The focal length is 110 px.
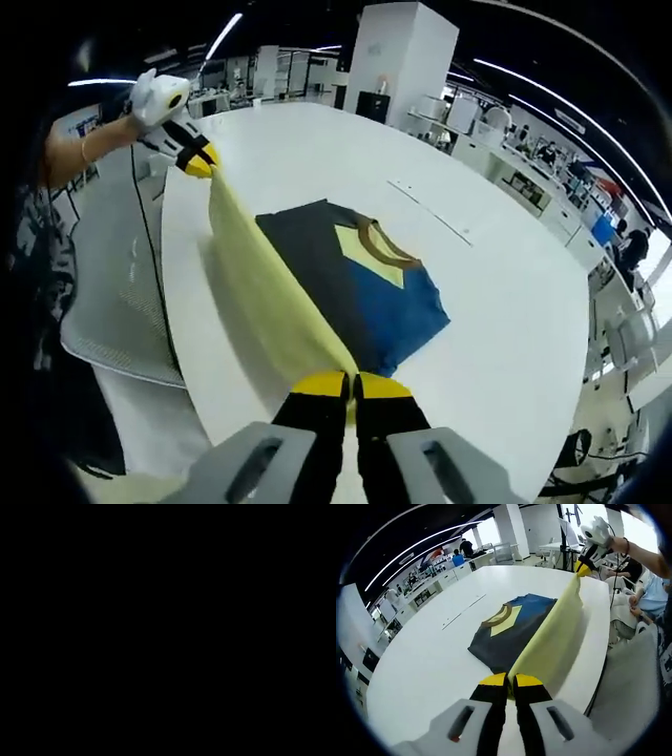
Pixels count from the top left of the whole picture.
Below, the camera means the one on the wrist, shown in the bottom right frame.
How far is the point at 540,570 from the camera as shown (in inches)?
25.48

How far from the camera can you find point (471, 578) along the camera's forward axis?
87.1 cm

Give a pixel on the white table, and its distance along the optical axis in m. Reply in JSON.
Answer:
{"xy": [430, 661], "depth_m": 0.326}

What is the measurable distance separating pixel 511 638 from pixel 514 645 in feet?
0.088

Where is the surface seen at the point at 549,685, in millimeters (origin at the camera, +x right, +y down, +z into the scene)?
(87, 128, 206)

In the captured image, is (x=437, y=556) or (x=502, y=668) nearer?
(x=502, y=668)

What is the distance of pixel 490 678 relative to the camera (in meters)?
0.097

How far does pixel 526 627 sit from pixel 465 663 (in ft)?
0.692

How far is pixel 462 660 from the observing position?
12.00 inches

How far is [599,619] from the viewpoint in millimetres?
282

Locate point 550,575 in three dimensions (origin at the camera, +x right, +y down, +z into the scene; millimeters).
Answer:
(247, -302, 569)

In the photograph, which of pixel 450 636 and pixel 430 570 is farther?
pixel 430 570

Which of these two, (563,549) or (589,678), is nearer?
(589,678)

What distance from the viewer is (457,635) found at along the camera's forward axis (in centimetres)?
39.1

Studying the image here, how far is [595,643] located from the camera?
23.7 centimetres

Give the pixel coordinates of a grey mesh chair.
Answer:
(630,682)

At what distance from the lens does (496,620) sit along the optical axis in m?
0.386

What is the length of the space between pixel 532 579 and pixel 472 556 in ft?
8.219

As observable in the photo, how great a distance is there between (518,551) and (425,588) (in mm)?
3221
